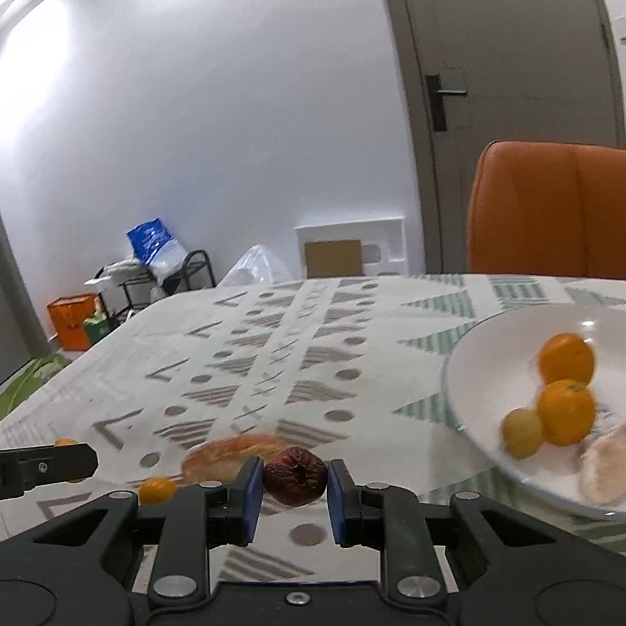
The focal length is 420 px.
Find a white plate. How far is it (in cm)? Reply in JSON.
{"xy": [491, 375], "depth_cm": 25.2}
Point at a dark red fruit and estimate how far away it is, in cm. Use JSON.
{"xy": [296, 473], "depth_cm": 12.9}
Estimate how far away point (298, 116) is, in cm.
144.5
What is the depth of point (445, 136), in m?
1.312
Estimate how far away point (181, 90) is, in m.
1.494
